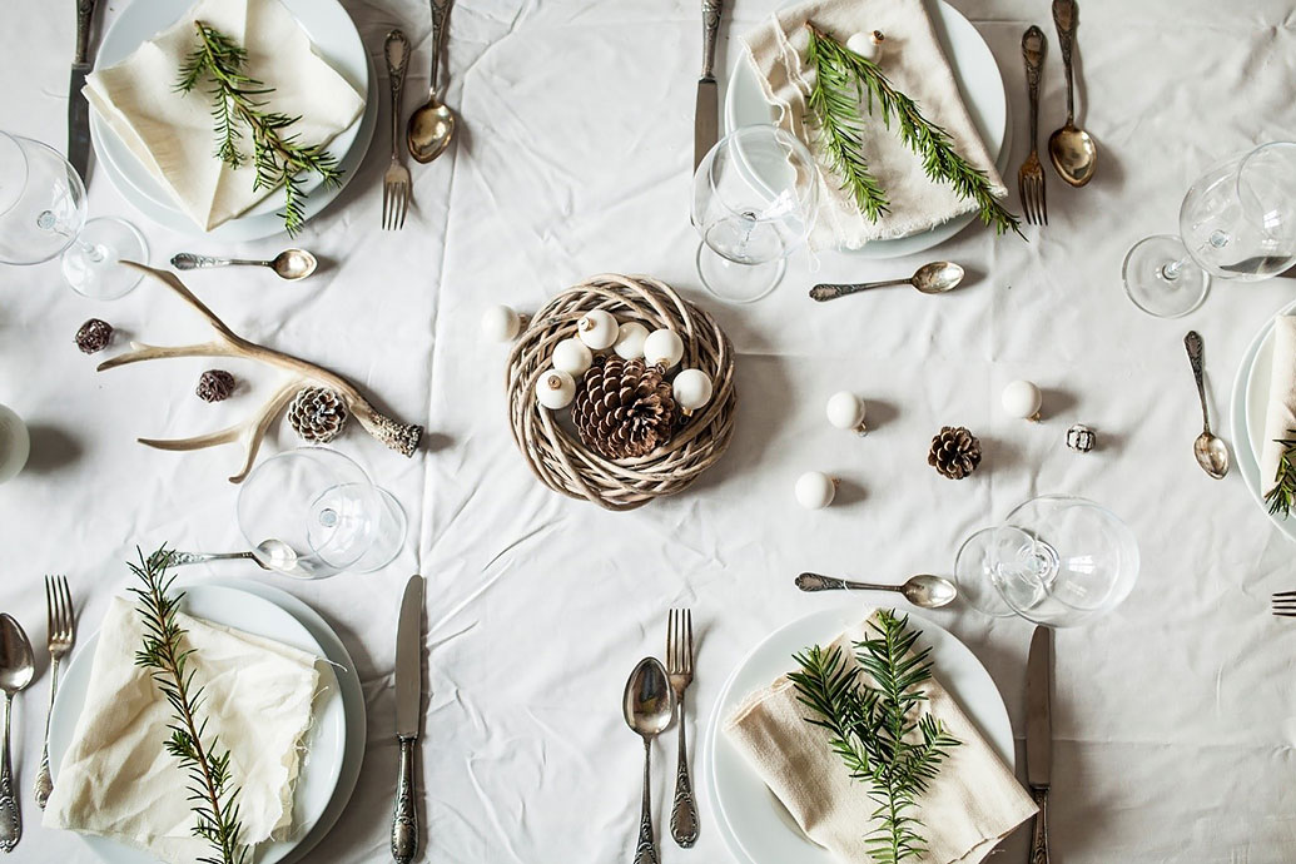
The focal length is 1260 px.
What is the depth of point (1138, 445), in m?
1.097
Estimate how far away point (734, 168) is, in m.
1.083
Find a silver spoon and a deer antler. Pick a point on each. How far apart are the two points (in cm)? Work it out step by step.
Silver spoon: at (912, 589), depth: about 106.9 cm
Deer antler: at (278, 402), depth: about 110.5 cm
Difference in the image plane: about 57.3 cm
Depth difference = 110.5 - 106.9 = 3.6 cm
Straight-line distance = sqrt(difference in the image plane^2 + depth difference^2) = sqrt(57.3^2 + 3.6^2) = 57.4 cm
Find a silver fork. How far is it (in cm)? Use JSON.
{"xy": [679, 684], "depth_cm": 106.7}
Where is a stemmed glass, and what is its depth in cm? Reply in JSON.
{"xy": [1049, 562], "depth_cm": 103.2}
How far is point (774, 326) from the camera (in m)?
1.108
